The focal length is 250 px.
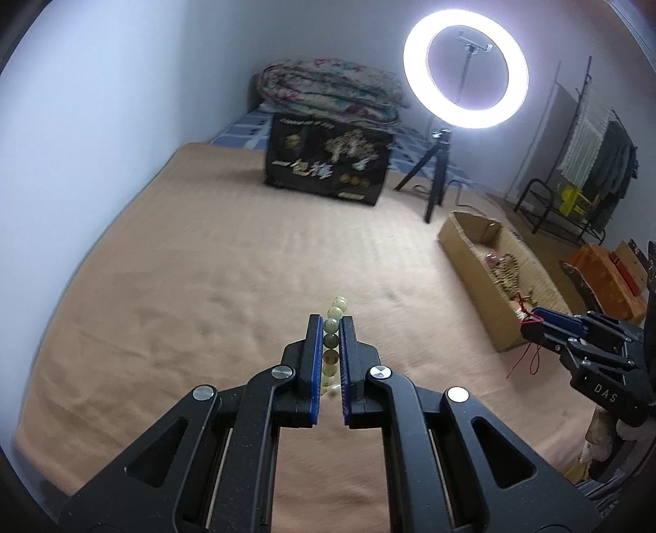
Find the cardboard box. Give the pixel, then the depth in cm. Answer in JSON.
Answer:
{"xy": [472, 263], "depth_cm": 34.2}

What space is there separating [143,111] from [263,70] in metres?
0.774

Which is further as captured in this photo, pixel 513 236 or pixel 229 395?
pixel 513 236

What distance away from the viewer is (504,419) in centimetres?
20.3

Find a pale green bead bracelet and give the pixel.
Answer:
(333, 328)

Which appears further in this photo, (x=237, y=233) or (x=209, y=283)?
(x=237, y=233)

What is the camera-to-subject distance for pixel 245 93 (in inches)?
36.24

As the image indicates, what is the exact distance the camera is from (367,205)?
0.491 m

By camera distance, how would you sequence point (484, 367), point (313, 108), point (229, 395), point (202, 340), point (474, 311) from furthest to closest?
point (313, 108) > point (474, 311) > point (484, 367) > point (202, 340) > point (229, 395)

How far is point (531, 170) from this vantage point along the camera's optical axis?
167.4 centimetres

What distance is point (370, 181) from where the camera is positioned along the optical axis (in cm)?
46.0

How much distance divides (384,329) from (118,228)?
1.386ft

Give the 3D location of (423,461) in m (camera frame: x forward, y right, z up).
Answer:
(0.039, 0.021, -0.045)

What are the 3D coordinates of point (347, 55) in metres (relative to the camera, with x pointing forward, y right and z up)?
(1.156, 0.112, 1.222)

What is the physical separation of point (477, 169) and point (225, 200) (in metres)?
2.046

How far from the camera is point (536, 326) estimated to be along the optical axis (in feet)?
0.443

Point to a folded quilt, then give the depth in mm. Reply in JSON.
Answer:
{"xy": [332, 90], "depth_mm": 984}

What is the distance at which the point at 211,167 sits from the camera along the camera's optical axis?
490 mm

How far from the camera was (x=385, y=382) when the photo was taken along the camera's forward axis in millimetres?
70

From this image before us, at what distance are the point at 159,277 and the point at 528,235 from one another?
2.087 m
